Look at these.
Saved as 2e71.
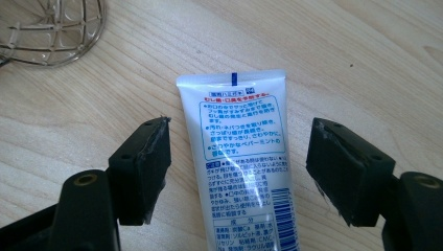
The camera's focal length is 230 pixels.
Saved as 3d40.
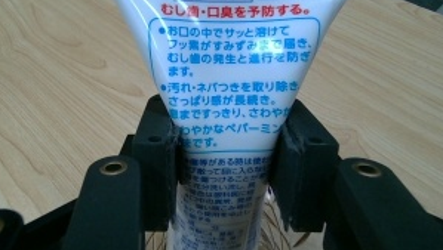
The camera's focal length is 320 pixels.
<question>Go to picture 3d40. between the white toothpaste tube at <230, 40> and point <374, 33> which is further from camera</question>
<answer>point <374, 33></answer>
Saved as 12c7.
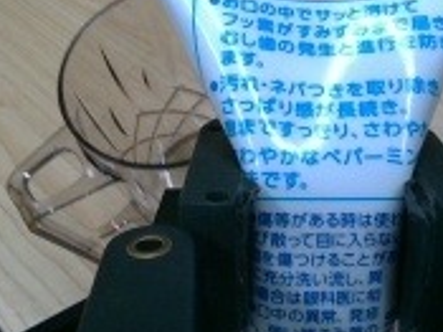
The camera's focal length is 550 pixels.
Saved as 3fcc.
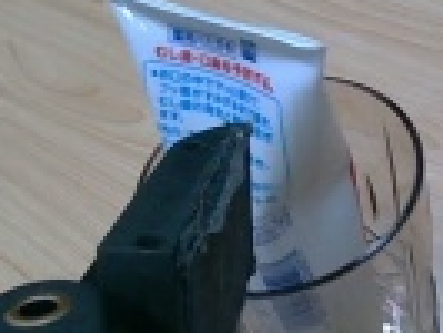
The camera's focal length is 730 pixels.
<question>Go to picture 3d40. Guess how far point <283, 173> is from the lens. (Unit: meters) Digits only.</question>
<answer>0.086</answer>
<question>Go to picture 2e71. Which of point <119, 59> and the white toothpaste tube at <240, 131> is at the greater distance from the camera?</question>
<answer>point <119, 59></answer>
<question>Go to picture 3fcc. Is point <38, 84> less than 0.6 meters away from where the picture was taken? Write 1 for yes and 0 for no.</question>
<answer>1</answer>
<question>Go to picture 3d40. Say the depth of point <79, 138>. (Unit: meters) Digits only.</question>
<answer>0.237</answer>
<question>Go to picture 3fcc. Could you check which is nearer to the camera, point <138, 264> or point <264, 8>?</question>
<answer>point <138, 264></answer>
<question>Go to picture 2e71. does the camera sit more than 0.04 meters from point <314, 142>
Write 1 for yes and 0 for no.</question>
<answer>1</answer>
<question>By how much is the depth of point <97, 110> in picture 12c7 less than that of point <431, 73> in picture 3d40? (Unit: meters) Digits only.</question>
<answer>0.061</answer>
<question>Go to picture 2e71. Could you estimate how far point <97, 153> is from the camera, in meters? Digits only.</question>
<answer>0.127</answer>
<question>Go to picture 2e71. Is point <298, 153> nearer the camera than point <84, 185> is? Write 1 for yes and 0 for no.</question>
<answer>0</answer>
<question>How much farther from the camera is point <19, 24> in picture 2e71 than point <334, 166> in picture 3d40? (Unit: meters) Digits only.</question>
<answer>0.055</answer>
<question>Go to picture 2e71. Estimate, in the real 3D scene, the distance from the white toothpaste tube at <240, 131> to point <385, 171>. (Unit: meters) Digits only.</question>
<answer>0.063</answer>
